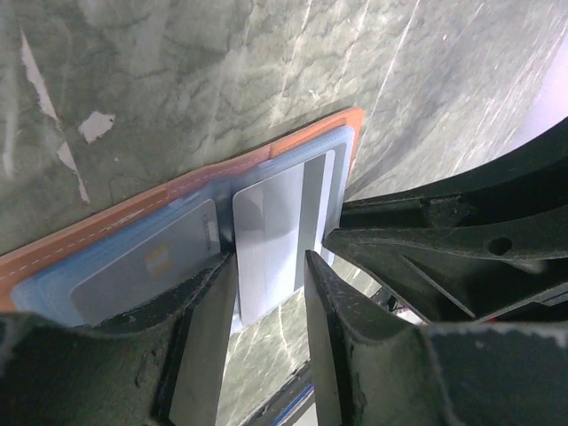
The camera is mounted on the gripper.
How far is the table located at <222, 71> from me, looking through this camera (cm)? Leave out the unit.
10.8
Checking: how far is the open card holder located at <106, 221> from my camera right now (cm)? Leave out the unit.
10.1
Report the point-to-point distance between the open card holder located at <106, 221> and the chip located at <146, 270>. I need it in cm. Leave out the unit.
2.2
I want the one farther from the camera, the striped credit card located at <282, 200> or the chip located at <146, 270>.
striped credit card
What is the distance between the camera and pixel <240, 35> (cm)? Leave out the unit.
10.6
